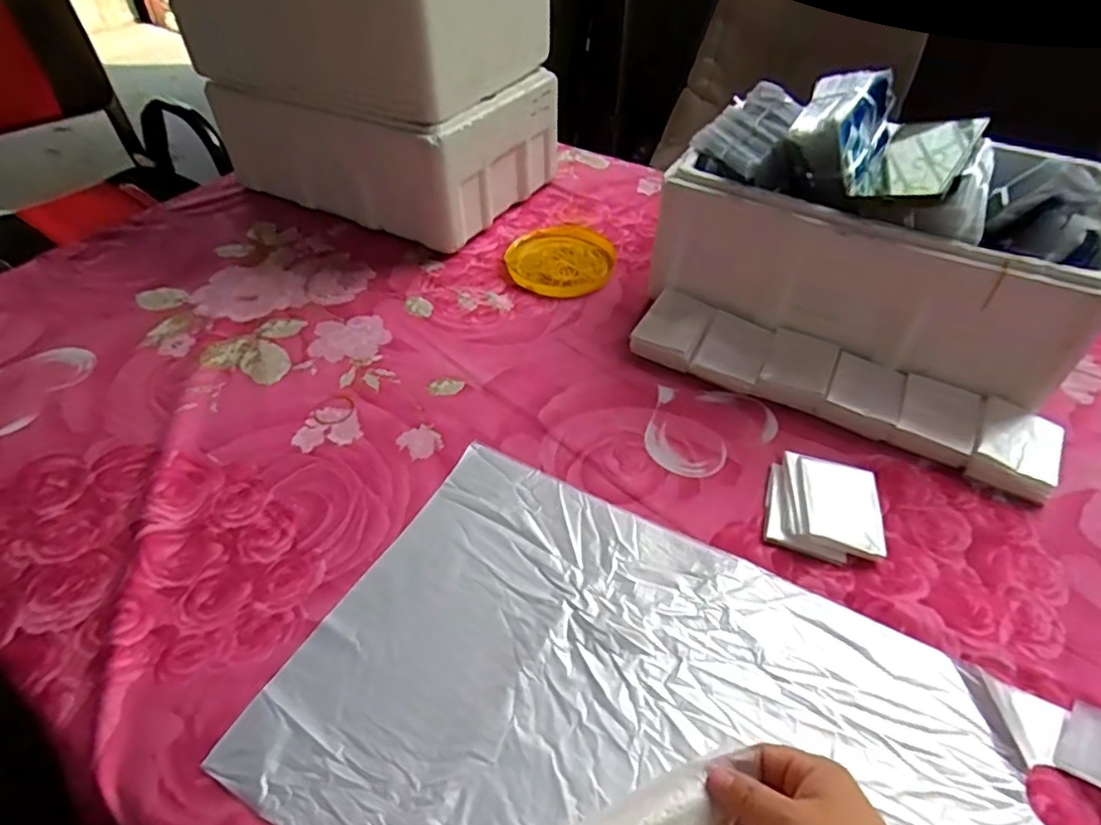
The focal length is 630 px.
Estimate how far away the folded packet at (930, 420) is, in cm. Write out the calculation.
Endpoints: (900, 406), (979, 431)
Real span: about 7.6 cm
Span in pixels = sqrt((979 - 900)^2 + (431 - 406)^2) = 83 px
Depth = focal length * real span / span in pixels = 630 * 7.6 / 83 = 57.7 cm
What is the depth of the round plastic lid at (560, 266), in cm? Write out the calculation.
Endpoints: (503, 258), (616, 258)
Real span: about 14.2 cm
Span in pixels = 616 - 503 = 113 px
Depth = focal length * real span / span in pixels = 630 * 14.2 / 113 = 79.2 cm
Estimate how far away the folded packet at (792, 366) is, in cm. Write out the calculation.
Endpoints: (809, 336), (786, 406)
Real span: about 7.4 cm
Span in pixels = sqrt((809 - 786)^2 + (406 - 336)^2) = 74 px
Depth = focal length * real span / span in pixels = 630 * 7.4 / 74 = 63.0 cm
